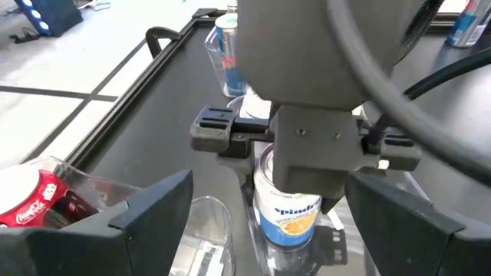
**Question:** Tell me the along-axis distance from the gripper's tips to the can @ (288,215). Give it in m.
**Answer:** The can @ (288,215) is 0.076 m ahead.

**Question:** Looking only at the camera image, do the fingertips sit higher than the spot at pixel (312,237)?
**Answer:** Yes.

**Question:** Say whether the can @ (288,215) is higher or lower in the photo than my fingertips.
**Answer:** In the photo, the can @ (288,215) appears lower than the fingertips.

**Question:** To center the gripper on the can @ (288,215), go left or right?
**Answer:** For the can @ (288,215), it's right.

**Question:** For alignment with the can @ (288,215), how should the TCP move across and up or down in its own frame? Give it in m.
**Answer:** The gripper should go 0.023 m to the right and 0.073 m down.

